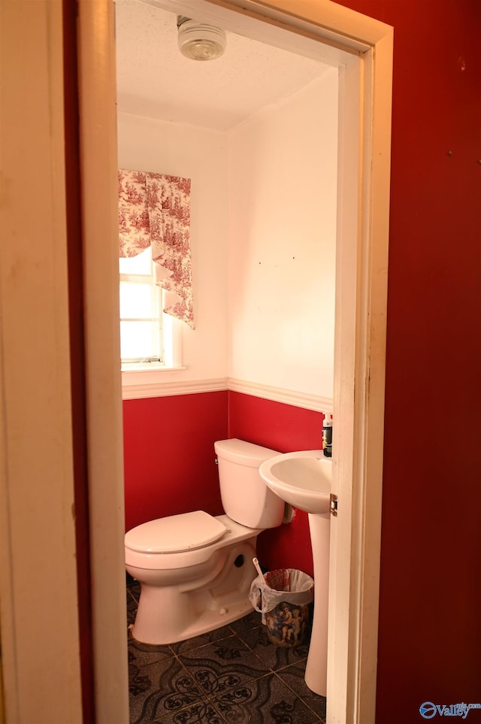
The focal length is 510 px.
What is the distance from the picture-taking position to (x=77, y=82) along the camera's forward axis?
0.83 m

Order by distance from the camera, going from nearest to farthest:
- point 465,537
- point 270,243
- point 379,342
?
point 379,342 < point 465,537 < point 270,243

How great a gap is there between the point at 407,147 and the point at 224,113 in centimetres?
155

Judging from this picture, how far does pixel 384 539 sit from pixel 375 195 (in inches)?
33.0

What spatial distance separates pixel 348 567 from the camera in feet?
4.12

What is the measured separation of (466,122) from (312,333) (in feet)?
3.65

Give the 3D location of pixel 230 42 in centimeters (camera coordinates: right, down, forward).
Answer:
(-4, -114, 183)

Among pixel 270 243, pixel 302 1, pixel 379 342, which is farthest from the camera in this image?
pixel 270 243

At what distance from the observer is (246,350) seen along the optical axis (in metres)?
2.76

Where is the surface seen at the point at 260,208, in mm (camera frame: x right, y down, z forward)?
(100, -773, 2592)

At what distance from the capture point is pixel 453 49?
4.28ft

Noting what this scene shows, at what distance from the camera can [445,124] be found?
131 cm

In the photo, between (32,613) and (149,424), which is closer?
(32,613)

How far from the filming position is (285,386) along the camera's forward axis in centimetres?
249

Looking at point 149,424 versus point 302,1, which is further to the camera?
point 149,424

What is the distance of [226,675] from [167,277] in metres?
1.80

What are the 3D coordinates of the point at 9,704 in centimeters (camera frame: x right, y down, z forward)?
(-36, 53, 79)

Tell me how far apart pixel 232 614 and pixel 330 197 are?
1966 millimetres

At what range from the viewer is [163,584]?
2.26 m

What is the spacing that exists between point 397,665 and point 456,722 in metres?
0.37

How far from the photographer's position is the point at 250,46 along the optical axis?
186 centimetres

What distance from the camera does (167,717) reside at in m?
1.85
